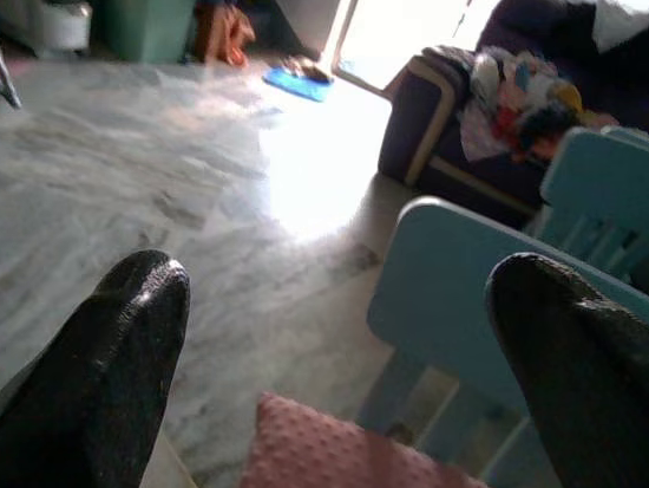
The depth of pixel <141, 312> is 7.8 cm.
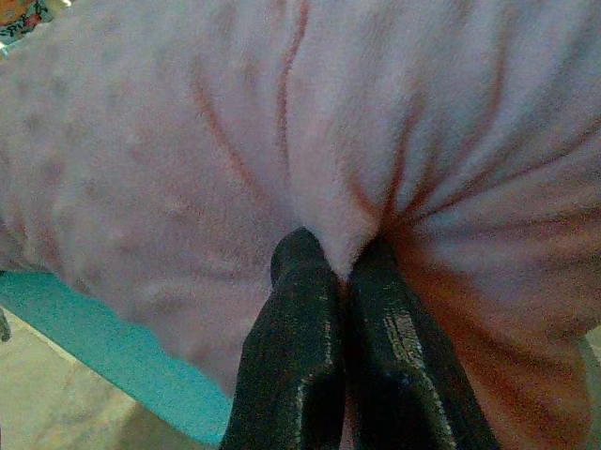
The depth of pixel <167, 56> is 10.6 cm.
